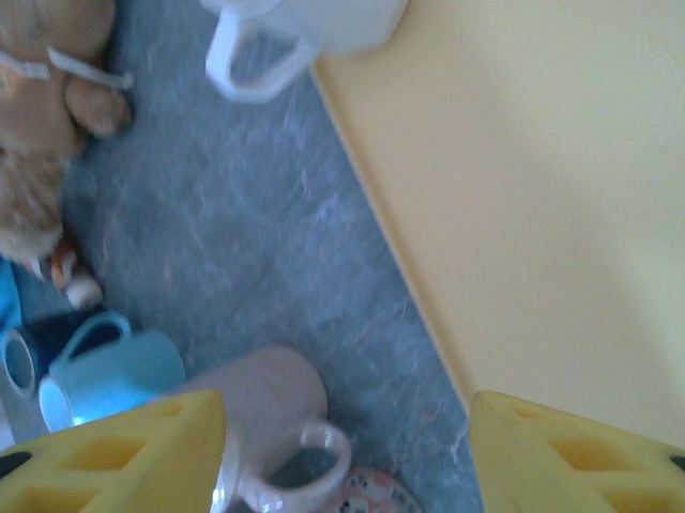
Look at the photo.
Question: If a grayscale depth render shows close things white and distant things black, which would be whiter, the light-blue ceramic mug seen at column 118, row 376 or the white mug seen at column 340, row 27? Answer in JSON.
Answer: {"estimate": "the white mug"}

Question: Suppose the white mug seen at column 340, row 27 and the light-blue ceramic mug seen at column 118, row 376 trade spots. Would the white mug seen at column 340, row 27 then be the one farther left in the image? Answer in JSON.
Answer: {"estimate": "yes"}

Question: Dragging both straight at the camera, does the white mug seen at column 340, row 27 reach it after the light-blue ceramic mug seen at column 118, row 376? Answer in JSON.
Answer: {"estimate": "no"}

Question: Reading the image from its right edge, does the light-blue ceramic mug seen at column 118, row 376 come later than the white mug seen at column 340, row 27? Answer in JSON.
Answer: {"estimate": "yes"}

Question: Measuring distance in pixels from the image's bottom edge, which of the white mug seen at column 340, row 27 or the light-blue ceramic mug seen at column 118, row 376 is closer? Answer in JSON.
Answer: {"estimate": "the light-blue ceramic mug"}

